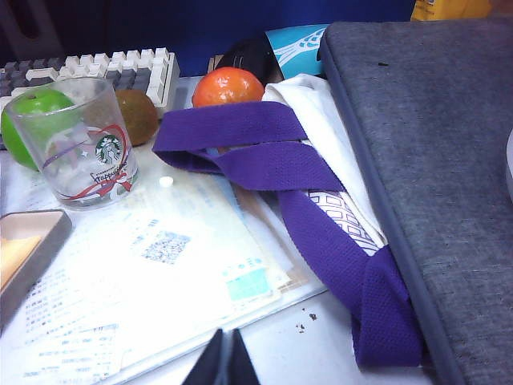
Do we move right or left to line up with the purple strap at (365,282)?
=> right
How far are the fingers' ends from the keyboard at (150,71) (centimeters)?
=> 44.1 centimeters
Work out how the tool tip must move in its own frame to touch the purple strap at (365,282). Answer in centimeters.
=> 6.6 centimeters to the right; 7.0 centimeters down; 8.8 centimeters forward
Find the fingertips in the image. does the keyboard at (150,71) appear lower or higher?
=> higher
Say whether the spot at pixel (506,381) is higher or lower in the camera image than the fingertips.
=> lower
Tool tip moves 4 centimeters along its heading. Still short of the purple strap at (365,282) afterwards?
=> yes
